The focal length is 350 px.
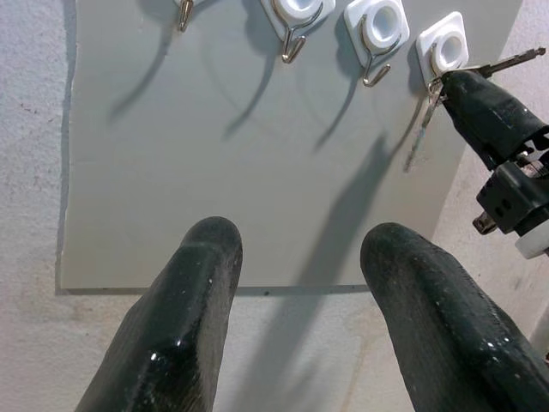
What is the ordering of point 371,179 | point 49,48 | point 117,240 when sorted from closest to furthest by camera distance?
point 49,48, point 117,240, point 371,179

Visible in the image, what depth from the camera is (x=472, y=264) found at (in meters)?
0.364

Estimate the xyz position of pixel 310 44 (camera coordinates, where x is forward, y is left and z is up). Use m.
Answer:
(0.215, -0.022, 0.101)

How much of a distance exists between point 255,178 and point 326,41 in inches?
3.87

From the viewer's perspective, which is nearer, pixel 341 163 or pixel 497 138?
pixel 497 138

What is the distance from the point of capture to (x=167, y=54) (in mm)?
189

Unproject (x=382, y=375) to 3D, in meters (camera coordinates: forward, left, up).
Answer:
(0.375, -0.116, -0.185)

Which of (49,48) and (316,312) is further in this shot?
(316,312)

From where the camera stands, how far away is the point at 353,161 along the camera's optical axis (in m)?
0.258

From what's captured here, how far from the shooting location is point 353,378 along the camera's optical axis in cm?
35.8

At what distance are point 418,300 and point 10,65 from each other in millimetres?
206

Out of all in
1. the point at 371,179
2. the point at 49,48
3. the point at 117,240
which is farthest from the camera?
the point at 371,179

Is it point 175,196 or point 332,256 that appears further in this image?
point 332,256

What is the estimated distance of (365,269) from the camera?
0.340 feet

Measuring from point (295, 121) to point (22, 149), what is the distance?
0.157 metres

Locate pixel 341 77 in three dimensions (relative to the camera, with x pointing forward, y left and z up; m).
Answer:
(0.231, -0.044, 0.086)

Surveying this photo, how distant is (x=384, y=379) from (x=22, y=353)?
33.8cm

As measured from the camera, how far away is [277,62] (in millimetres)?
212

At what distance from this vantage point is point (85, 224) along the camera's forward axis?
0.205 m

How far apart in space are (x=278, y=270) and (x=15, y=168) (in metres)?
0.180

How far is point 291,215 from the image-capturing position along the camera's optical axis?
0.255 m

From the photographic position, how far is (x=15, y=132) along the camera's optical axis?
6.98 inches

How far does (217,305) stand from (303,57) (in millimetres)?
188
